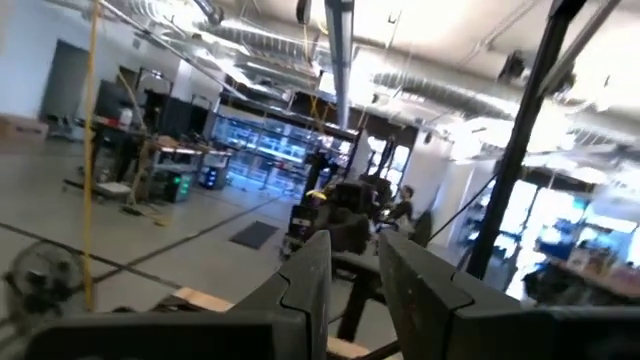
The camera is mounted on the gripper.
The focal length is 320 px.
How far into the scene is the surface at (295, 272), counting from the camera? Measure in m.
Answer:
0.075 m
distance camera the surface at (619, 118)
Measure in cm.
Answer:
402.3 cm
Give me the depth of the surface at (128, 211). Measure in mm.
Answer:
4156 mm
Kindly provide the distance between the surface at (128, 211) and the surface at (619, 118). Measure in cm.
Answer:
635.6 cm
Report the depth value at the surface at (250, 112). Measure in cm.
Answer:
618.5 cm
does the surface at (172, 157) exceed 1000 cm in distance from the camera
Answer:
No
